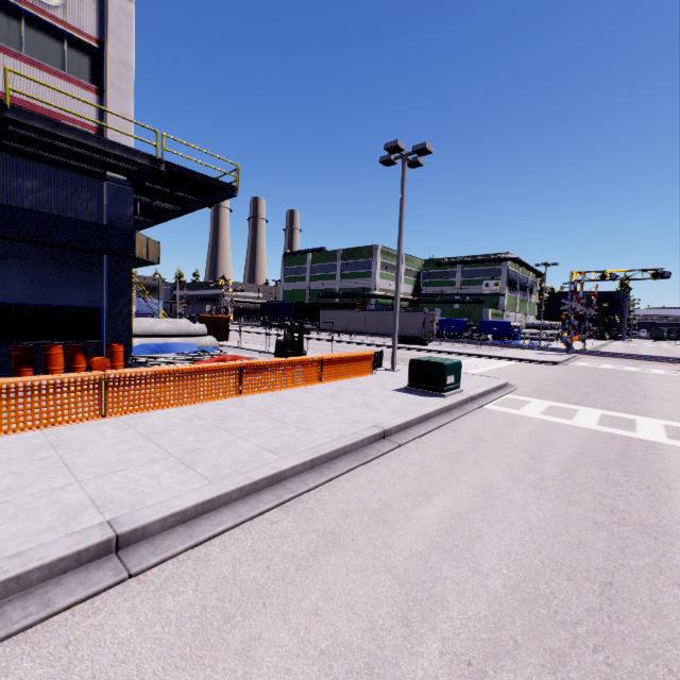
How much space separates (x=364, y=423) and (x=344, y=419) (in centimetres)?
52

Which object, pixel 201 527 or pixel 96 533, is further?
pixel 201 527

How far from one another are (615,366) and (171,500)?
31.0 m

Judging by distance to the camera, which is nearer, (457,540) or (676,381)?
(457,540)

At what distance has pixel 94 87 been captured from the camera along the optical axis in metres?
13.2

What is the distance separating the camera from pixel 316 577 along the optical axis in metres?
3.44

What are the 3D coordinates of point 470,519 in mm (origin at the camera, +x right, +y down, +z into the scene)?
(1757, 2417, 4590)

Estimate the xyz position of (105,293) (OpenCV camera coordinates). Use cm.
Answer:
(-953, -188, 1384)

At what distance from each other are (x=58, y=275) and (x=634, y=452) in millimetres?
18505

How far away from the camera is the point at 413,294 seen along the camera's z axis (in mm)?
66688

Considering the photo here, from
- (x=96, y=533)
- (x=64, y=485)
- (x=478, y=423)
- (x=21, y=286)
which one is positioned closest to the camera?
(x=96, y=533)

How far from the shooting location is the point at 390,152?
596 inches

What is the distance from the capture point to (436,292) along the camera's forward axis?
67.2 metres

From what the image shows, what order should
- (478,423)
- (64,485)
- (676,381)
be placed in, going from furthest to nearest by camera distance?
(676,381) > (478,423) > (64,485)

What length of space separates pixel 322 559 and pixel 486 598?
5.43 feet

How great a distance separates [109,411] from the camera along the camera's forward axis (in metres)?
7.32

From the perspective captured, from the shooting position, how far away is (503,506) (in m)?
4.95

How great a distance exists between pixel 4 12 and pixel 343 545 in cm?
1891

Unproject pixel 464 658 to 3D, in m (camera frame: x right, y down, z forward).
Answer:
(0.98, 2.50, 2.68)

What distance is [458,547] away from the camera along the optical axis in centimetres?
399

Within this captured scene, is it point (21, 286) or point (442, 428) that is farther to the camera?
point (21, 286)

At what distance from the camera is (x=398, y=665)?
2594mm

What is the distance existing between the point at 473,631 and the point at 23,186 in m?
17.1
